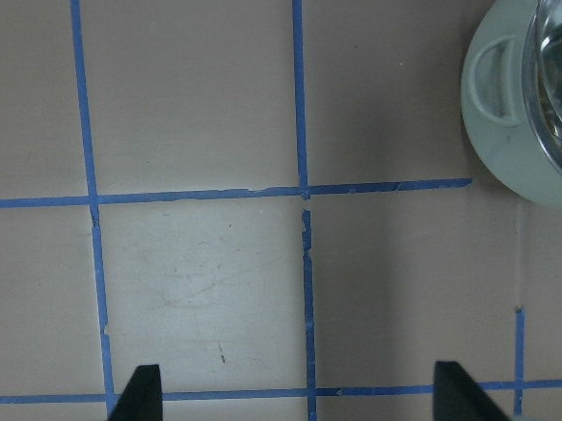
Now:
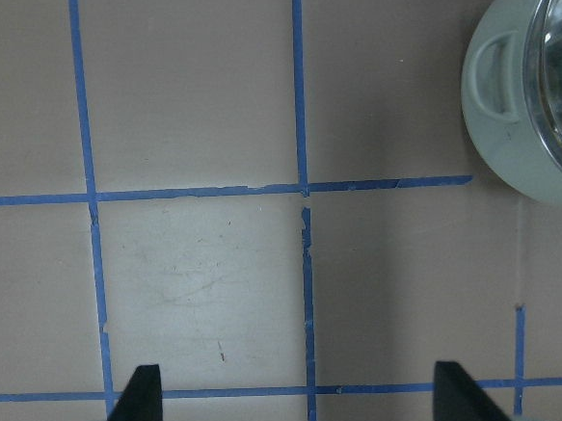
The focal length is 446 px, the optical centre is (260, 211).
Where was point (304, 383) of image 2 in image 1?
[304, 385]
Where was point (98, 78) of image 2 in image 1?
[100, 81]
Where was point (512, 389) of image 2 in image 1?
[512, 391]
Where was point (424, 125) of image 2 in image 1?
[424, 128]
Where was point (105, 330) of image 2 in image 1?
[106, 332]
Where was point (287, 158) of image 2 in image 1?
[288, 161]
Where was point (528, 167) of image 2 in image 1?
[528, 170]
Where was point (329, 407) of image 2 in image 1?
[329, 409]
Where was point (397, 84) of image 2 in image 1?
[397, 87]
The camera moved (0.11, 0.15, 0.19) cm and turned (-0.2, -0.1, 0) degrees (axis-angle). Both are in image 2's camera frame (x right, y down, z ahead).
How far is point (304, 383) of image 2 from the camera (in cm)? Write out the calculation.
Same point in image 1: (304, 385)
Lens distortion: small
Corrected for the turn = (304, 385) rotated by (0.2, 0.1, 0) degrees = (305, 383)
Disparity in x = 305 - 304 = 1 px, too small to triangulate
Depth ≈ 52.4 cm
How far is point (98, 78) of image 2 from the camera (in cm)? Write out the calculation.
Same point in image 1: (100, 81)
Lens distortion: small
Corrected for the turn = (100, 81) rotated by (0.2, 0.1, 0) degrees = (101, 79)
Disparity in x = 101 - 98 = 3 px, too small to triangulate
Depth ≈ 48.9 cm
